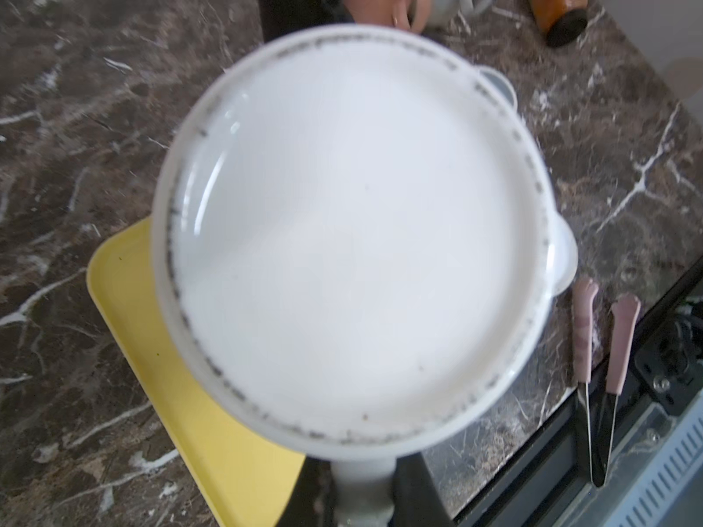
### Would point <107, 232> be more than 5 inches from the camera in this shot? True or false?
true

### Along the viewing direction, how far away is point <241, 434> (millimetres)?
About 243 millimetres from the camera.

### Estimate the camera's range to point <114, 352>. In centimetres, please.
25 centimetres or so.

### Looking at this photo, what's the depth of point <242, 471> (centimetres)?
The depth is 24 centimetres.

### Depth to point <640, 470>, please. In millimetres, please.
Around 278 millimetres.

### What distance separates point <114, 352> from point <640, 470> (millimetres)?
Best guess: 494 millimetres.

